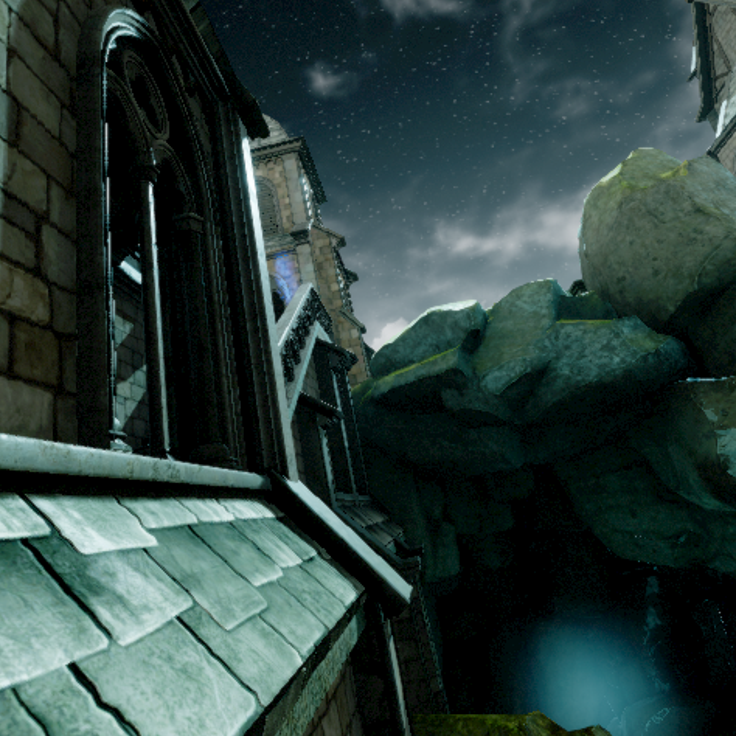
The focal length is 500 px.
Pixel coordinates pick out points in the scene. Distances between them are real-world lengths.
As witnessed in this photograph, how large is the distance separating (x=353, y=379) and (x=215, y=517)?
61.3ft

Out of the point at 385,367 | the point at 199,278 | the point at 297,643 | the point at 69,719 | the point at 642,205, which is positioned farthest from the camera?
the point at 385,367

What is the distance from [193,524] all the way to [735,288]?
501 inches

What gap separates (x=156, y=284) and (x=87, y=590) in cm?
286

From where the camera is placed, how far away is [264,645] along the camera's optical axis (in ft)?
8.15

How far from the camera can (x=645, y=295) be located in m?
12.5

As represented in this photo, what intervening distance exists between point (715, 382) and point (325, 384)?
32.6 feet

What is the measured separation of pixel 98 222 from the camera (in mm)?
3155

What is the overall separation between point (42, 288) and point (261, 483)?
2.73m

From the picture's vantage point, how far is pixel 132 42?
4657 mm

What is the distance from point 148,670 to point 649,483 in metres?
17.1

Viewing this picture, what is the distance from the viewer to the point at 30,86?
2.97 m

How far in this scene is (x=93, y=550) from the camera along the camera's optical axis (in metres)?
2.14

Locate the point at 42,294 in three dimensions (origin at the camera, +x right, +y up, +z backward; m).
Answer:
(-1.75, 0.41, -2.73)

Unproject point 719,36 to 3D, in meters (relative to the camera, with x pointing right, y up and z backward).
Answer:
(21.95, 20.73, -28.76)

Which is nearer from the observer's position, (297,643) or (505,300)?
(297,643)

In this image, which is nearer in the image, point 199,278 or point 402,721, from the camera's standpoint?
point 402,721

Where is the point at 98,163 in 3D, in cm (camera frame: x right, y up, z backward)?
(-179, 137, -329)

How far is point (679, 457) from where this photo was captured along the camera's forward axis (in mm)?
13258

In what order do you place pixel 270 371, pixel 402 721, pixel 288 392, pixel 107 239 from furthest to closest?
1. pixel 288 392
2. pixel 270 371
3. pixel 402 721
4. pixel 107 239

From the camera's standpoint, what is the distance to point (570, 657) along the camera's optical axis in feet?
75.5

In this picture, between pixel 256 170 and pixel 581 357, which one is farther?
pixel 256 170

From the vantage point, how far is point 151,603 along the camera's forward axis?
2115 millimetres
